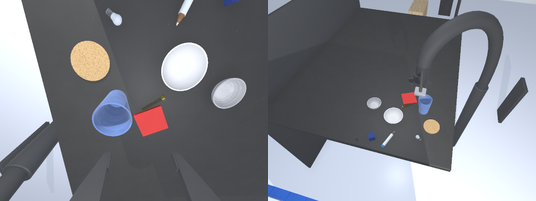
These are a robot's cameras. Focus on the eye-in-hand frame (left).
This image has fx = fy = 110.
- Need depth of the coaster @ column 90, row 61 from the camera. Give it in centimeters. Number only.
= 27.3
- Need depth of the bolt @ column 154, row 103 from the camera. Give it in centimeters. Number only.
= 31.6
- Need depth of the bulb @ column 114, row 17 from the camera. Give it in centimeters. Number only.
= 22.8
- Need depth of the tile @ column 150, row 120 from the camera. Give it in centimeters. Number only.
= 34.7
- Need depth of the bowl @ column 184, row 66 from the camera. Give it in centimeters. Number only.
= 28.9
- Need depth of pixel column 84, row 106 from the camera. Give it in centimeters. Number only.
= 32.6
